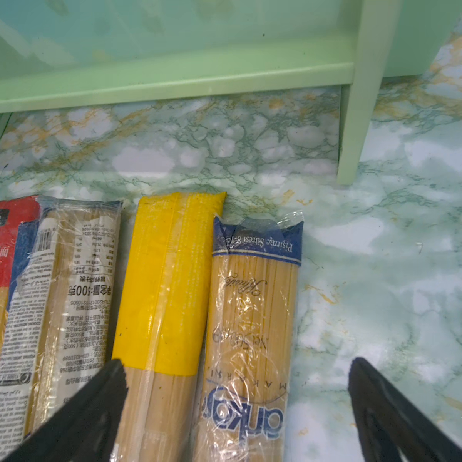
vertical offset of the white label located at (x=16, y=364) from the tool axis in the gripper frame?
Down 8.5 cm.
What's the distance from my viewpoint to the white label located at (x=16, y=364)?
About 19.0 cm.
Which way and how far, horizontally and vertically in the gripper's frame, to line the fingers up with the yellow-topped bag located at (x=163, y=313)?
Left 5.6 cm; down 6.4 cm.
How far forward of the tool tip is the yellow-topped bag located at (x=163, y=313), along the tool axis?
About 9.1 cm.
